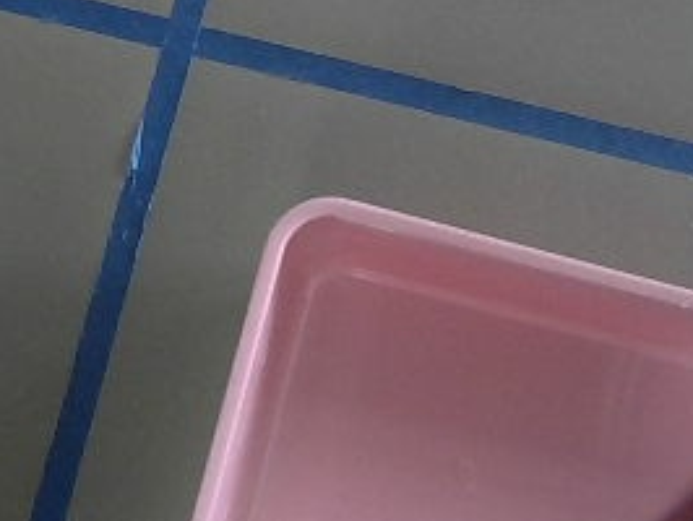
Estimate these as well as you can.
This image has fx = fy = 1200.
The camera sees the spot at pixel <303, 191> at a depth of 14.6 in.
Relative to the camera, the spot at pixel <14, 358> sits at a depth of 14.4 in.
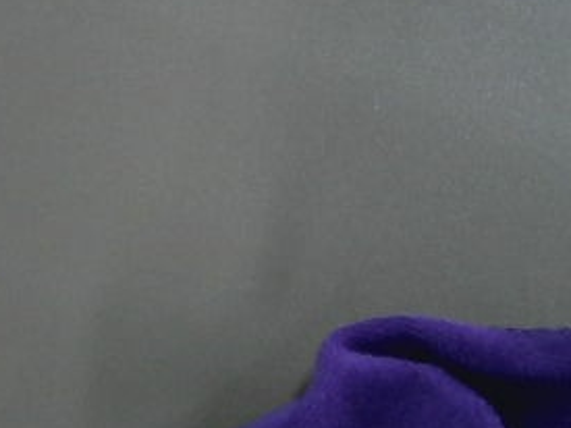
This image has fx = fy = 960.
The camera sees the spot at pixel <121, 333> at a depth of 9.6 in.
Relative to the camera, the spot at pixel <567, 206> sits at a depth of 9.5 in.
